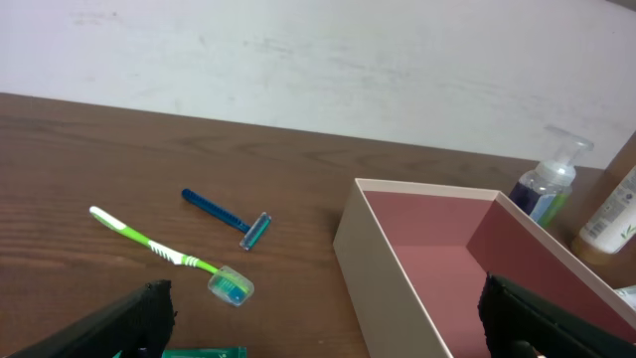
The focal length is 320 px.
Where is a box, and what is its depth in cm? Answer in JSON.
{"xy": [424, 235], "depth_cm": 40.8}
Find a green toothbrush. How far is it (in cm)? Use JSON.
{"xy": [231, 286], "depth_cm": 28.7}
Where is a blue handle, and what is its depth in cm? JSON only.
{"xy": [195, 199], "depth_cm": 37.9}
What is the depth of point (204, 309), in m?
0.273
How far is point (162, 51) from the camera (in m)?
0.510
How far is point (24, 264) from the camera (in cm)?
27.1
